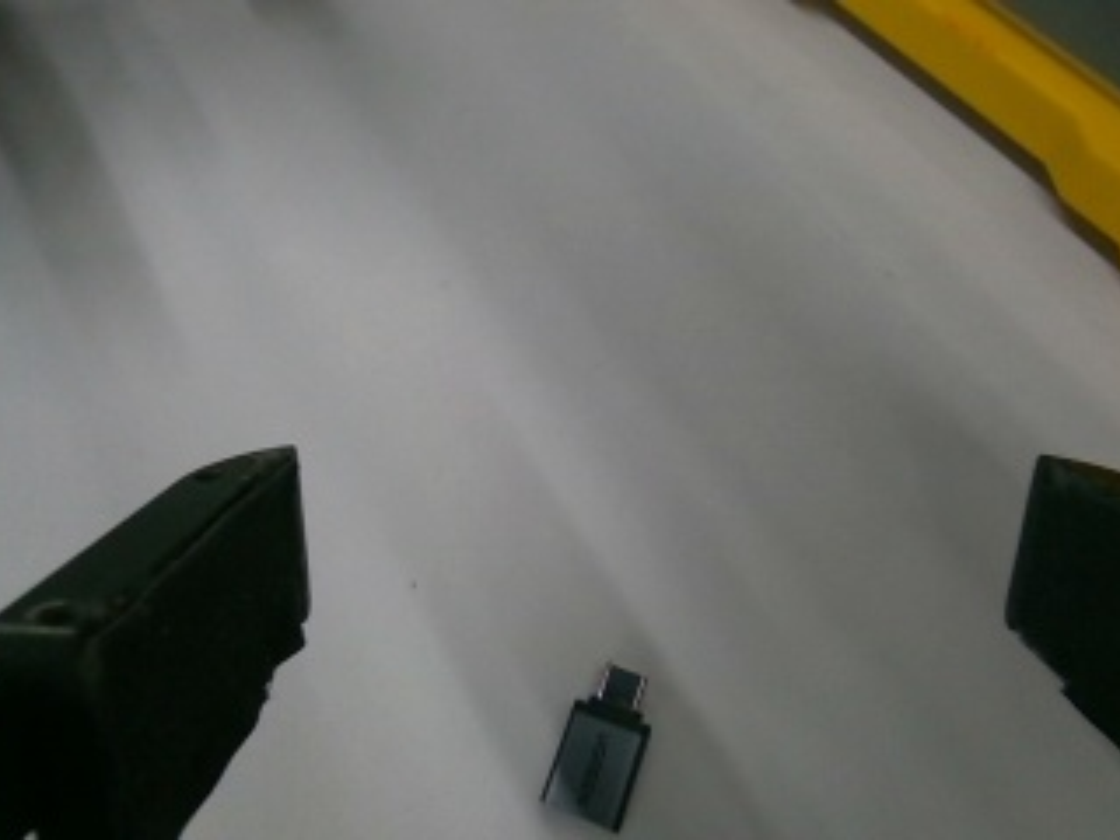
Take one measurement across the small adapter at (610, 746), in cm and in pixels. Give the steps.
True size ≈ 1.4 cm
Opposite edges: (564, 730), (643, 758)
Apparent size = √((643 − 564)² + (758 − 730)²) = 84 px
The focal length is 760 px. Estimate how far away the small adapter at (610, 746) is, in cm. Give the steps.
Distance = focal length × true size / apparent size = 760 × 1.4 / 84 = 12.7 cm
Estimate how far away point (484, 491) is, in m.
0.162
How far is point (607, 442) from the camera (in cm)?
16.4
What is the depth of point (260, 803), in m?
0.140
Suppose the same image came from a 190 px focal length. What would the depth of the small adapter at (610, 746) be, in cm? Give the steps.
Distance = focal length × true size / apparent size = 190 × 1.4 / 84 = 3.2 cm
